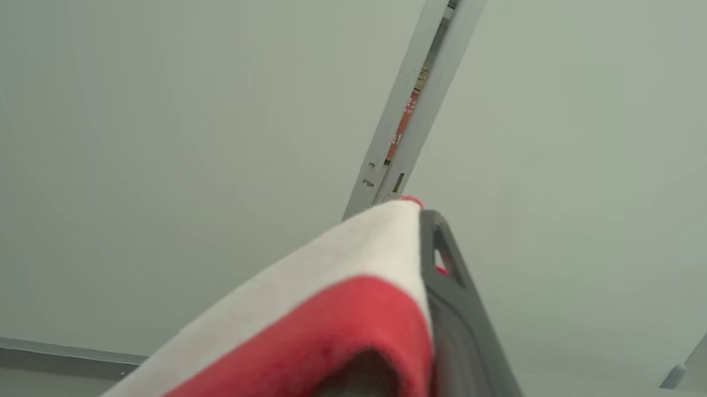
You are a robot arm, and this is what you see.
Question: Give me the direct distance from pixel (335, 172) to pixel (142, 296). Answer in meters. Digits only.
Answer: 0.363

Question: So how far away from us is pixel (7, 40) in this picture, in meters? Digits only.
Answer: 0.554

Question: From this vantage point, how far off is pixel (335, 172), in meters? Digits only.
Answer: 0.680

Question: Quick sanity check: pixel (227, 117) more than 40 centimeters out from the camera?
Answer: yep

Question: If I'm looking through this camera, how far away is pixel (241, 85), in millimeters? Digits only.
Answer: 615

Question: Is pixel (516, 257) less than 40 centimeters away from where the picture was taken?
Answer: nope

